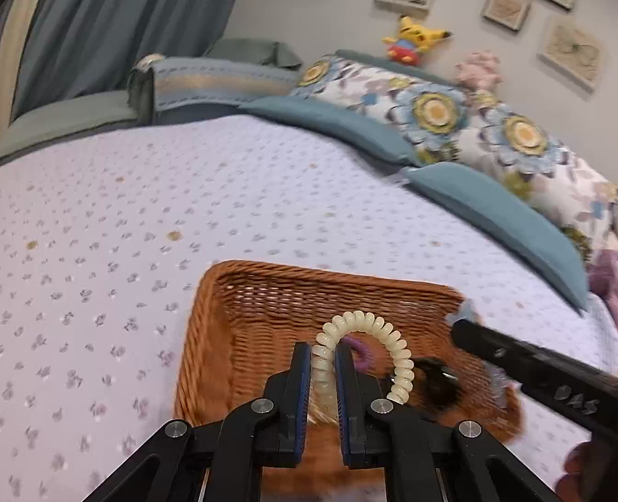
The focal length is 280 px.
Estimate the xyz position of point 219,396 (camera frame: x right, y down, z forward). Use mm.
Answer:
(-69, 107, 184)

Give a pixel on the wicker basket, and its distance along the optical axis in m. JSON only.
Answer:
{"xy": [248, 312], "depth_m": 0.263}

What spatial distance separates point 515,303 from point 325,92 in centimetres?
98.2

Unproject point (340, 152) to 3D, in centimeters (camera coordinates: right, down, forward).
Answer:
(8.6, -28.6, 78.0)

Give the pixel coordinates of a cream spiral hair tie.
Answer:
(363, 353)

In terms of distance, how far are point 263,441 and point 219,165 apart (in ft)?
1.937

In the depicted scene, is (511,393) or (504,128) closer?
(511,393)

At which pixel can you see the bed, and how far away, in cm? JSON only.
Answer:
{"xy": [102, 239], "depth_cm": 30.7}

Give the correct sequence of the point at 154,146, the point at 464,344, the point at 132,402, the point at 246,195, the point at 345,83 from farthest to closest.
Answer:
the point at 345,83, the point at 154,146, the point at 246,195, the point at 132,402, the point at 464,344

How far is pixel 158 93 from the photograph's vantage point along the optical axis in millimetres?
746

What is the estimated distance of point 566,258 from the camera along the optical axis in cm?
52.4

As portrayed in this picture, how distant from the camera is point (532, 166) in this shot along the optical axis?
2.163 ft

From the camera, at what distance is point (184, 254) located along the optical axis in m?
0.331

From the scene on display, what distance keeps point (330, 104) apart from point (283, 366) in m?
0.916

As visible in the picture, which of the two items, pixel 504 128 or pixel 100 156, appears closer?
pixel 100 156

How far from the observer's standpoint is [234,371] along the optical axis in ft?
0.719

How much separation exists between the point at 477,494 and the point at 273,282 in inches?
9.32

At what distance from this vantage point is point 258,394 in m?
0.208

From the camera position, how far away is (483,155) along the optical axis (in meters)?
0.756

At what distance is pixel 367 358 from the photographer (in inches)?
10.20

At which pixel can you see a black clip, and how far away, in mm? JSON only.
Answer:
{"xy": [436, 376], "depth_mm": 218}
